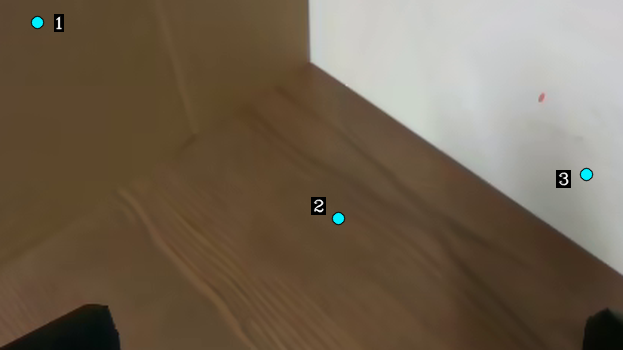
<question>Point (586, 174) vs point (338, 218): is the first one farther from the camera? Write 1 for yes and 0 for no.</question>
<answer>0</answer>
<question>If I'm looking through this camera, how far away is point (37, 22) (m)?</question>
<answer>The distance between the lens and point (37, 22) is 0.450 m.</answer>
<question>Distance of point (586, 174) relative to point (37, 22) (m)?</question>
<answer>Measured point to point, point (37, 22) and point (586, 174) are 0.571 m apart.</answer>
